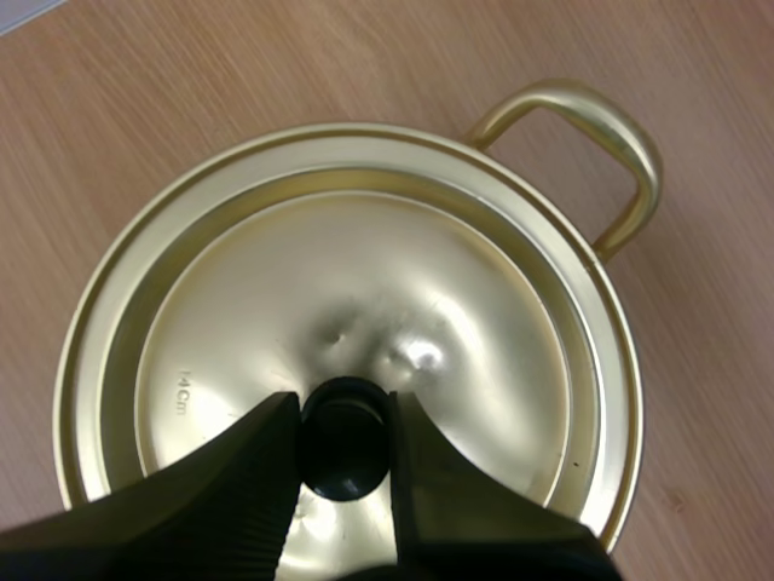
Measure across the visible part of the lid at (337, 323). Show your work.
Real size ≈ 16.2 cm
Opposite edges: (81, 303), (631, 346)
Size in the image = √((631 - 81)² + (346 - 303)²) = 552 px
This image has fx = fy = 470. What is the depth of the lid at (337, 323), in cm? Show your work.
Depth = focal length · real size / size in the image = 470 · 16.2 / 552 = 13.8 cm
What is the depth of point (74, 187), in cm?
20.4
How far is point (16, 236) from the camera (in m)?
0.204
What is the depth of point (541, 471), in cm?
14.3
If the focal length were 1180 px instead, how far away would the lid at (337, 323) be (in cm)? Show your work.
Depth = focal length · real size / size in the image = 1180 · 16.2 / 552 = 34.6 cm
